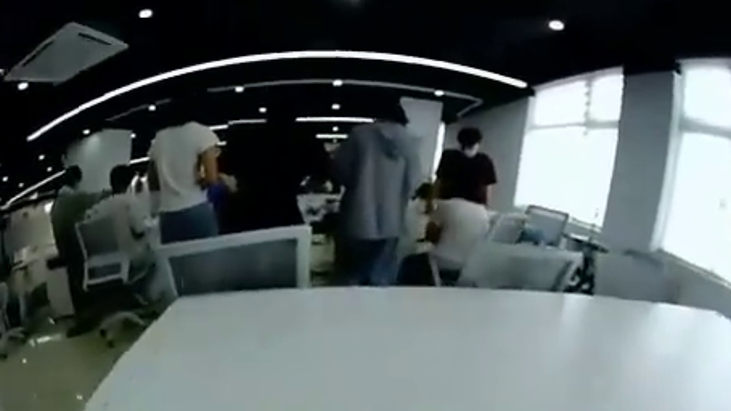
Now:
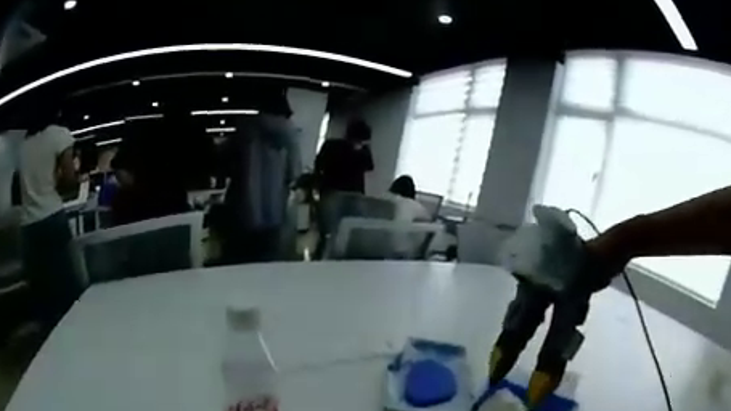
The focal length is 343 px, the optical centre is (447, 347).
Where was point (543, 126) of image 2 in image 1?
[668, 142]
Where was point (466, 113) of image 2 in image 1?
[587, 126]
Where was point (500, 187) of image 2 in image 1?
[626, 207]
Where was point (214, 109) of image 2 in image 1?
[325, 116]
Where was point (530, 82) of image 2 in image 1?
[649, 95]
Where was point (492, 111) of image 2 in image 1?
[613, 125]
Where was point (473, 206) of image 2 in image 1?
[599, 226]
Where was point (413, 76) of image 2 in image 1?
[528, 86]
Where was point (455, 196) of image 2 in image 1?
[581, 214]
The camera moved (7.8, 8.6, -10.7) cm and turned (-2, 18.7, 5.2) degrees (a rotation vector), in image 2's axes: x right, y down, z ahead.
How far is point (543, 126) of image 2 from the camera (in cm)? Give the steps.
In image 1: (668, 142)
Lens distortion: too large to triangulate
Depth ≈ 269.1 cm
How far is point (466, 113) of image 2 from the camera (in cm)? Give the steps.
In image 1: (587, 126)
Lens distortion: too large to triangulate
Depth ≈ 351.2 cm
